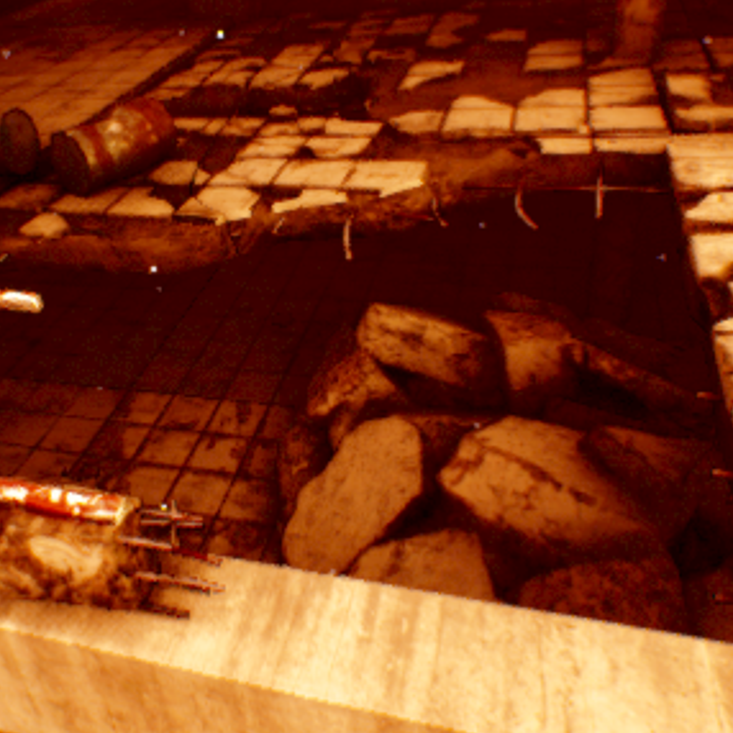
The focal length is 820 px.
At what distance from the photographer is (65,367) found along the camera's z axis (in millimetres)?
9408

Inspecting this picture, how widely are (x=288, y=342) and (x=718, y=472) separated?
6.53m

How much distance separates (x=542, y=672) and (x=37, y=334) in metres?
9.00

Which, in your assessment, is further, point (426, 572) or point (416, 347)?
point (416, 347)

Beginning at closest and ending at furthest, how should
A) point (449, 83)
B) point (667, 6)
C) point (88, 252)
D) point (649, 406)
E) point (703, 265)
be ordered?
point (703, 265) → point (88, 252) → point (649, 406) → point (449, 83) → point (667, 6)

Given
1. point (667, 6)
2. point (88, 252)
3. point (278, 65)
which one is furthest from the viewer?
point (667, 6)

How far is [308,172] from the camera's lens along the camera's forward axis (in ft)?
20.4

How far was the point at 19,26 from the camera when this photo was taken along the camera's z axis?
1215 cm

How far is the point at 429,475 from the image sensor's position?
21.6ft

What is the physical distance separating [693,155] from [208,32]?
6.95 metres

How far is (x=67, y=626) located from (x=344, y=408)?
462 cm

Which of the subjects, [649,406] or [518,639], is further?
[649,406]

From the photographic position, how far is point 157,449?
8.13 metres

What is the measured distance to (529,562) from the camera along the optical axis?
5.94m

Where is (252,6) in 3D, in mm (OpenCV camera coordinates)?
(-1630, -5050, 10978)

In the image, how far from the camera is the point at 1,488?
2.60 metres

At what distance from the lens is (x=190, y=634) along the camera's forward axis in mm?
2635

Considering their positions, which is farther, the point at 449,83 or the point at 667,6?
the point at 667,6

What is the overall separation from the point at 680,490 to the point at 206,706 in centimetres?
394

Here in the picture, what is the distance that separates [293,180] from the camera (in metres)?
6.13

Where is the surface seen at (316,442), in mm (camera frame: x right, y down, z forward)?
(-491, 639, 7293)

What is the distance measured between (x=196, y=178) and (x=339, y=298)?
428 centimetres

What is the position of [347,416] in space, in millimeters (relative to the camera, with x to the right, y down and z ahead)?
(-218, 405, 7161)
